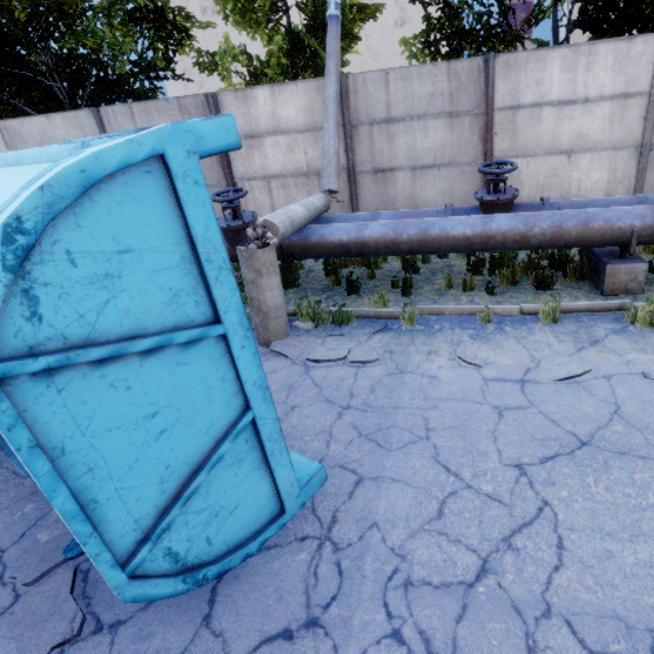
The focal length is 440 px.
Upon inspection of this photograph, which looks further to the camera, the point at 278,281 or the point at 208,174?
the point at 208,174

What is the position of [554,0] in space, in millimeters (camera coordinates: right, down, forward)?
(6316, -9025, 11833)

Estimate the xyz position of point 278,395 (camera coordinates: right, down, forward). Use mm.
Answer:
(-539, 804, 5181)

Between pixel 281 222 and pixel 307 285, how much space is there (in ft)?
8.72

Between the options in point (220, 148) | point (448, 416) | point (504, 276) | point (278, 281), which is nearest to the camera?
point (220, 148)

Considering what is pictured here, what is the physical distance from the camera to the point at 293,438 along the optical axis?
440 cm

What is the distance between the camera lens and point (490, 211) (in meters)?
7.34

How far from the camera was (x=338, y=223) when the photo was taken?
754cm

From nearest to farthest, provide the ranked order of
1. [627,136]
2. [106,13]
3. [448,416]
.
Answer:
[448,416] → [627,136] → [106,13]

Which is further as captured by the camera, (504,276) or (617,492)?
(504,276)

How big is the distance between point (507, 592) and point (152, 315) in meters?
2.68

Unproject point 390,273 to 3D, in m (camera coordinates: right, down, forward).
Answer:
(1.32, -1.09, 8.92)

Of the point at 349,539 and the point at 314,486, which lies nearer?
the point at 349,539

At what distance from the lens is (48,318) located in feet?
6.64

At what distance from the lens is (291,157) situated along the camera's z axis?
1000 cm

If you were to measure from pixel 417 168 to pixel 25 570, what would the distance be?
8.93 metres

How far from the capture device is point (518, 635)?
2.42 meters

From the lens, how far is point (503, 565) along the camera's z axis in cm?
282

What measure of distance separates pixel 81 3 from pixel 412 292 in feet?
39.1

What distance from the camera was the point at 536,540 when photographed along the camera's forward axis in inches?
116

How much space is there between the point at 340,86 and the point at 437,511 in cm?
859

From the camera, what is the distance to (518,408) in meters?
4.31

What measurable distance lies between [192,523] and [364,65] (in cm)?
7725
